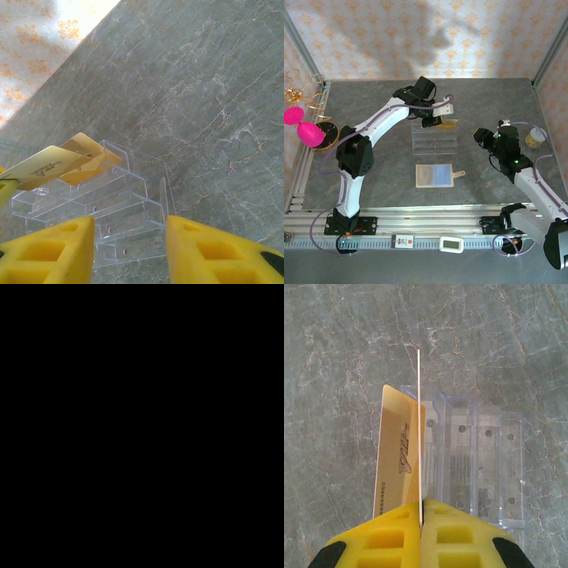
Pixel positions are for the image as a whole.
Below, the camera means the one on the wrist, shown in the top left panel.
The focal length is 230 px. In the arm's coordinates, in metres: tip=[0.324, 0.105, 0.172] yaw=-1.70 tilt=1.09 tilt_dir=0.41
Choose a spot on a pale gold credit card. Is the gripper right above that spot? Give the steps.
Pale gold credit card: at (42, 166)
Where the gripper would land: (259, 233)
Error right in the picture ≈ -0.128 m
Error up in the picture ≈ 0.056 m
Picture right, in the arm's axes = (cos(yaw), sin(yaw)) = (cos(-1.70), sin(-1.70)) = (-0.129, -0.992)
Picture up, in the arm's axes = (-sin(yaw), cos(yaw)) = (0.992, -0.129)
Move = error right × picture right + error up × picture up = -0.128 × (-0.129, -0.992) + 0.056 × (0.992, -0.129) = (0.072, 0.120) m
New position = tip + move = (0.324, 0.105) + (0.072, 0.120) = (0.396, 0.225) m
Length of the move = √(0.072² + 0.120²) = 0.140 m
Lined up (within 0.02 m)? 0.140 ≥ 0.02, so no
